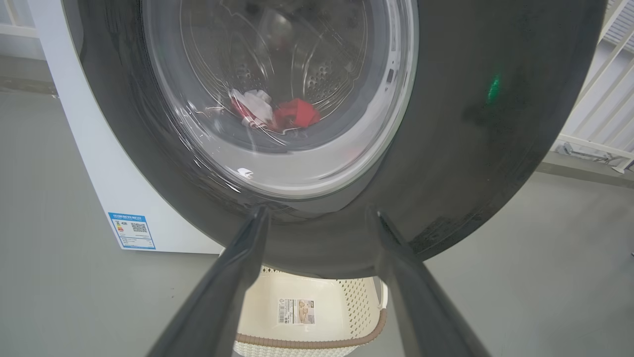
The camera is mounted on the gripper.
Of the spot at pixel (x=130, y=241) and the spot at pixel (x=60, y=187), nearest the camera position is the spot at pixel (x=130, y=241).
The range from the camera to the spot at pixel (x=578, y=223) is 38 inches.
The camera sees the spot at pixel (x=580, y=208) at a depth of 42 inches.
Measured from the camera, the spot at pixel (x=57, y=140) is 30 inches away.
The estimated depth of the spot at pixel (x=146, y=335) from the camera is 17 inches.
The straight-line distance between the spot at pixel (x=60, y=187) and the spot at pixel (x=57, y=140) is 10 inches.
